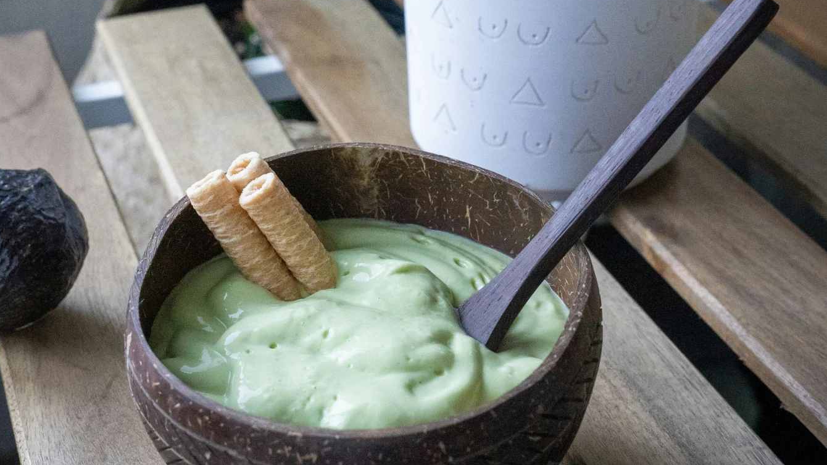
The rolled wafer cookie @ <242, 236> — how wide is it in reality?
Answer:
About 1.3 centimeters, judging by the image.
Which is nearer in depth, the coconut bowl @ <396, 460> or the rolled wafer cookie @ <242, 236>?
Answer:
The coconut bowl is closest.
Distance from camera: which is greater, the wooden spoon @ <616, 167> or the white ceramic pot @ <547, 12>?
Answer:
The white ceramic pot.
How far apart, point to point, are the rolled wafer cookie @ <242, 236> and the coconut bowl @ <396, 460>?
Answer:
It's about 10.9 centimeters.
